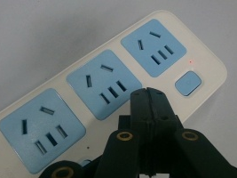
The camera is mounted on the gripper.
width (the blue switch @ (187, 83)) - 1 cm
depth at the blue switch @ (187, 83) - 12 cm
